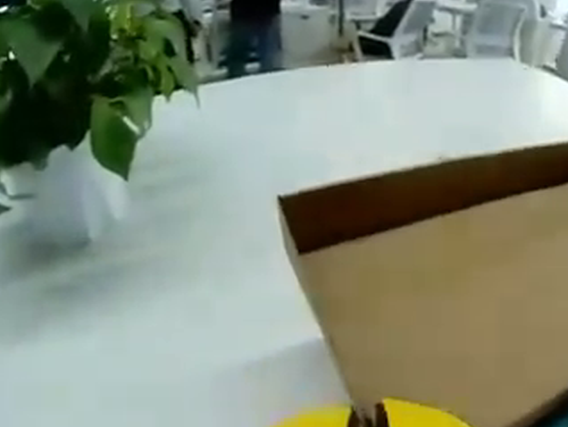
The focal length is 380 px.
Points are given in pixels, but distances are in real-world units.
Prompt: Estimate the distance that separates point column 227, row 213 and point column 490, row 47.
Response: 2.889 metres.

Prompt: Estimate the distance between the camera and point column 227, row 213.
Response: 0.427 metres.

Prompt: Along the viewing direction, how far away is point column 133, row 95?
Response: 0.345 metres.

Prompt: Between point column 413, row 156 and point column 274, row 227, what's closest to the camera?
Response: Point column 274, row 227.

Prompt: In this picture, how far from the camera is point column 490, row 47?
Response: 2.427 metres.

